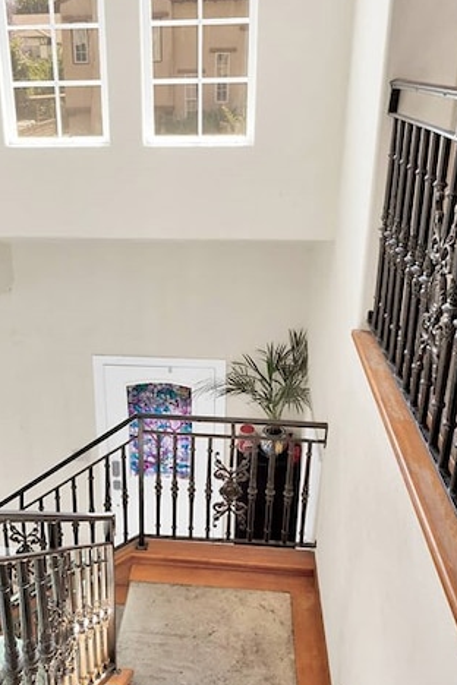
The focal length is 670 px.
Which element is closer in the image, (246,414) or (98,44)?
(98,44)

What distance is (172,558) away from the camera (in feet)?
13.3

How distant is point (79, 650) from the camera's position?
8.33 feet

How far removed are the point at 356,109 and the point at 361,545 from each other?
2.10 m

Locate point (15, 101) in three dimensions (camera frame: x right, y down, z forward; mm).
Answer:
(-1315, -1485, 3968)

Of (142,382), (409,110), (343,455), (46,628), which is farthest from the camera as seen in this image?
(142,382)

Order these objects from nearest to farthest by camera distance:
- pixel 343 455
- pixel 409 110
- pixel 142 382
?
pixel 409 110 < pixel 343 455 < pixel 142 382

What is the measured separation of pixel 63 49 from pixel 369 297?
235cm

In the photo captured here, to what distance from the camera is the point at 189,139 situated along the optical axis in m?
4.04

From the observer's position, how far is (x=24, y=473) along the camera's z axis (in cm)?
594

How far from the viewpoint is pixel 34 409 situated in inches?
231

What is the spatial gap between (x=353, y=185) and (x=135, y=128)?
1.37 metres

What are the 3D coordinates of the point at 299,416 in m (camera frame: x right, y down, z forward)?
(0.56, 0.60, 5.59)

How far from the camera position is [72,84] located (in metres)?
3.93

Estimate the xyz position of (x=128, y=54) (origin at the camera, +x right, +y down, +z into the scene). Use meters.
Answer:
(-0.58, -1.65, 3.76)

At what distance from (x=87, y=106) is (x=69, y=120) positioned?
0.14m

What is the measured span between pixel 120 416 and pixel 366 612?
370 centimetres

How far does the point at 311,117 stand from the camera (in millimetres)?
3876

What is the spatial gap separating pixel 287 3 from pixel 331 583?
3.04 metres

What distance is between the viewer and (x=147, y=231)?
4.17 m

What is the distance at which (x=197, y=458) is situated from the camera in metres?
5.99

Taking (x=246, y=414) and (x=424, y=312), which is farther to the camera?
(x=246, y=414)

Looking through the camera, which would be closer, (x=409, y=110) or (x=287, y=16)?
(x=409, y=110)
